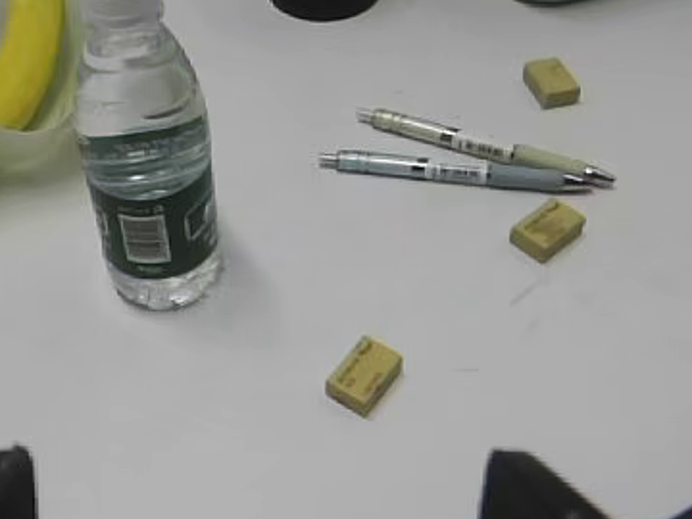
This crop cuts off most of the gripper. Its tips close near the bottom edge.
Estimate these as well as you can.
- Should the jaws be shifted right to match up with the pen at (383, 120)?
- yes
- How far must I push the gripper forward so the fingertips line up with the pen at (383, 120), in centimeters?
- 43.8 centimeters
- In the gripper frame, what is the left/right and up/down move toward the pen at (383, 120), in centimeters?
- right: 8.1 centimeters, down: 4.7 centimeters
